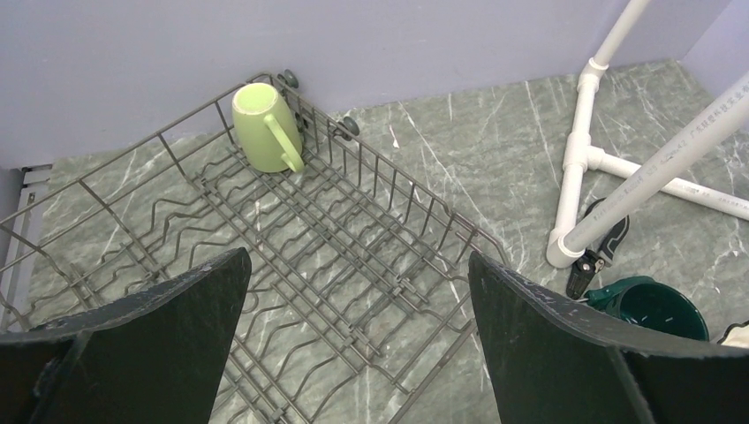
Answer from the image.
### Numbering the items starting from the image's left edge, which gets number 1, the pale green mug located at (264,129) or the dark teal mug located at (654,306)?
The pale green mug

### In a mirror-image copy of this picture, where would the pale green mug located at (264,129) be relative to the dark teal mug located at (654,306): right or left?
Right

